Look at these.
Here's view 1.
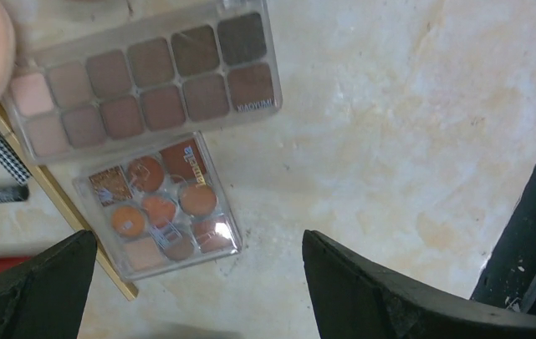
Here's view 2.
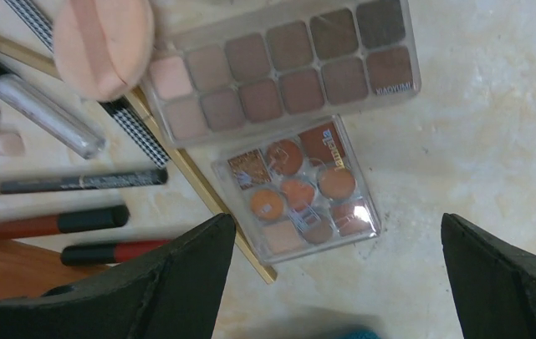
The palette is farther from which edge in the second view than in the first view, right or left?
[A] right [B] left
B
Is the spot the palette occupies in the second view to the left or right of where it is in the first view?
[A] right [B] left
A
